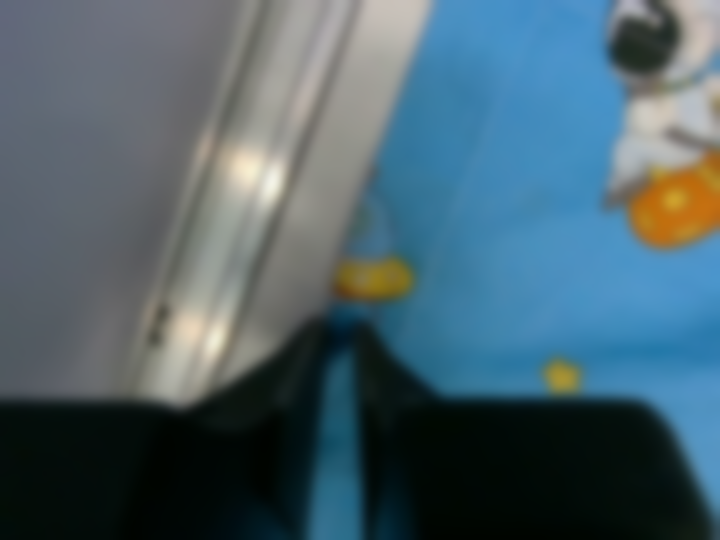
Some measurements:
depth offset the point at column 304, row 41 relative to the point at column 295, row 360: 0.03m
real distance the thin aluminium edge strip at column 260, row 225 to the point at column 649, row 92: 0.13m
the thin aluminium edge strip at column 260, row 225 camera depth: 0.14m
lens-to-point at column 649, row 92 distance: 0.13m
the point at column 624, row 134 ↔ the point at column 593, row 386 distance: 0.09m
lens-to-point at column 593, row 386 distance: 0.15m
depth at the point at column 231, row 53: 0.13m
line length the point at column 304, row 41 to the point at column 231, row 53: 0.02m
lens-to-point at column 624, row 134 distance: 0.14m
